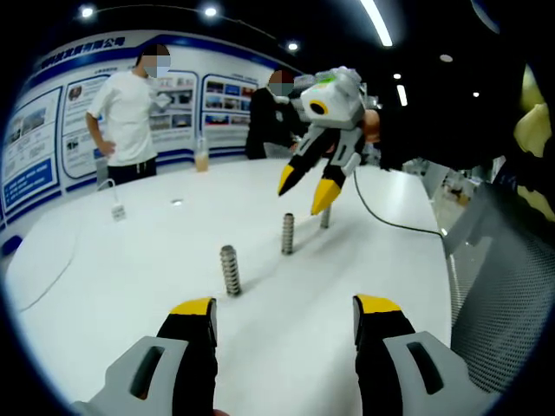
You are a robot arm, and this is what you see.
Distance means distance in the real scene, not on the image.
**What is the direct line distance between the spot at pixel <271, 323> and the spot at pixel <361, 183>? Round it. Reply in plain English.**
Roughly 71 centimetres in a straight line.

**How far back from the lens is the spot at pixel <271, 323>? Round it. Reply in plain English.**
The spot at pixel <271, 323> sits about 15 centimetres away.

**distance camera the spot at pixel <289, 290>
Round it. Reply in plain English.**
19 centimetres or so.

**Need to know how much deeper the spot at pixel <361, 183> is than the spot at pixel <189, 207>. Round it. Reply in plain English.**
Depth difference is 32 centimetres.

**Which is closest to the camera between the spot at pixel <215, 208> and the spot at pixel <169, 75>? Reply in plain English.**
The spot at pixel <215, 208> is closest.

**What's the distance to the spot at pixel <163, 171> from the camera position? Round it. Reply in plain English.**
175 centimetres.

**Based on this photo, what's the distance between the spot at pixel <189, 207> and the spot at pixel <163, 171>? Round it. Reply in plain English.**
182 centimetres

